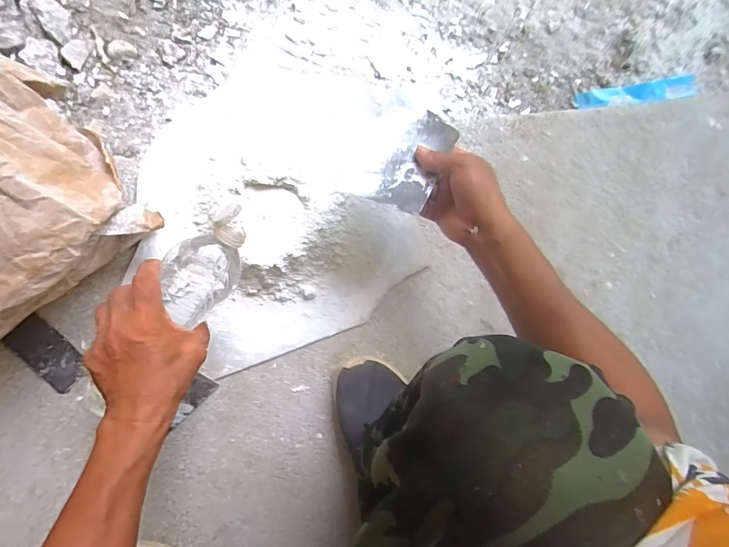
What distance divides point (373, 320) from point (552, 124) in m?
0.386

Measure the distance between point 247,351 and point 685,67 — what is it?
1030mm

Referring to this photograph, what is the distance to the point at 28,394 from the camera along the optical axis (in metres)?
0.540

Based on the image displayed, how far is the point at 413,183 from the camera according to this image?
1.435ft

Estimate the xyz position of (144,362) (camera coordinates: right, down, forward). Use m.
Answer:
(-0.194, 0.078, 0.358)

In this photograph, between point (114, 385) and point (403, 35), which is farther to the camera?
point (403, 35)

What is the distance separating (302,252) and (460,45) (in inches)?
23.01

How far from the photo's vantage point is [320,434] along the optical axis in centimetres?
58.3

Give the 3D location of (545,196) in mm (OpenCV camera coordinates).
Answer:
(266, -112, 597)

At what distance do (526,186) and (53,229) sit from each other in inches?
22.77

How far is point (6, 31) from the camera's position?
30.06 inches

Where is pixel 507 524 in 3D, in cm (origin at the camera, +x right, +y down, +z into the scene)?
(5.6, 9.8, 15.9)

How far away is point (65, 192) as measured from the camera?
411mm

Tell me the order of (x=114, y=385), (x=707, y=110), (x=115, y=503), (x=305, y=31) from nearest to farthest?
(x=115, y=503), (x=114, y=385), (x=707, y=110), (x=305, y=31)

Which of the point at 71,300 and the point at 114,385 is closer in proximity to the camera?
the point at 114,385

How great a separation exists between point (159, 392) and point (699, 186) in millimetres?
771

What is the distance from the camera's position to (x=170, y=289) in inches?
17.03

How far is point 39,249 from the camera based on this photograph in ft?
1.271

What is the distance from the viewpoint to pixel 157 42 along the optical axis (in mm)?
780

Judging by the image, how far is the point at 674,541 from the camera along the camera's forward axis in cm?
15.6

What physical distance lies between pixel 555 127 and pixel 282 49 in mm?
514

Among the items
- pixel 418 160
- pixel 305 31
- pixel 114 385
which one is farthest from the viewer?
pixel 305 31
